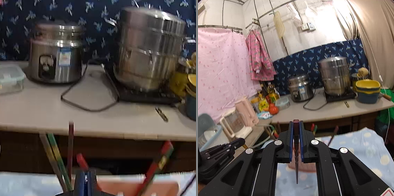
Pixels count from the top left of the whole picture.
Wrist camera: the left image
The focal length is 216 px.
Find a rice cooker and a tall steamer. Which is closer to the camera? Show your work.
Rice cooker: at (55, 57), depth ≈ 82.6 cm
Tall steamer: at (148, 50), depth ≈ 74.7 cm
Compare the depths: 74.7 < 82.6
Closer: tall steamer
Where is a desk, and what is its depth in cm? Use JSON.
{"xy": [120, 123], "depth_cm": 70.8}
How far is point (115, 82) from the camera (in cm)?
90.4
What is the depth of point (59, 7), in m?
0.985
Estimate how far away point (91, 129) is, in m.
0.660
